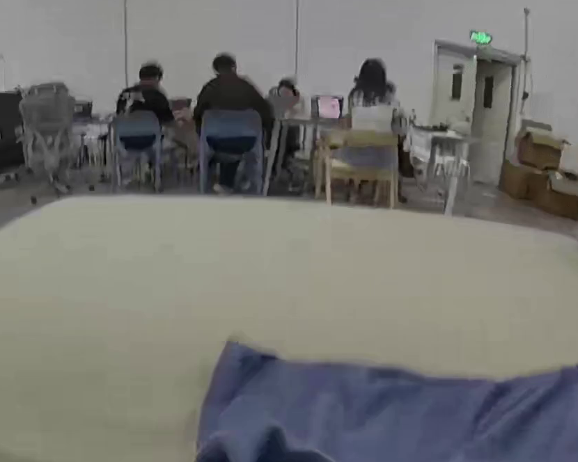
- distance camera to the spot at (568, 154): 5.90 m
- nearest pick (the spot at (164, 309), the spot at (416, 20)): the spot at (164, 309)
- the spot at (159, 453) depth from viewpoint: 0.32 m
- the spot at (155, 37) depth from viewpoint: 5.44 m
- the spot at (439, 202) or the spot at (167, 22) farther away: the spot at (167, 22)
